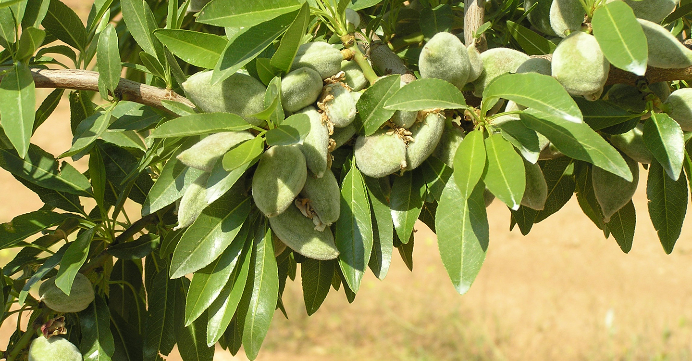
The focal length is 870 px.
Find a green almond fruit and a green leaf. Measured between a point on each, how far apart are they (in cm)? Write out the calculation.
Green almond fruit: pixel (227, 95), depth ≈ 38.6 cm
Green leaf: pixel (262, 293), depth ≈ 41.1 cm
Gap across the image ≈ 9.2 cm
Depth gap = 41.1 - 38.6 = 2.5 cm
Distance = √(gap across the image² + depth gap²) = √(9.2² + 2.5²) = 9.5 cm
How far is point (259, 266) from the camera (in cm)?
41.3
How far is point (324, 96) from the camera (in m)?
0.40
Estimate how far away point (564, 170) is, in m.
0.48
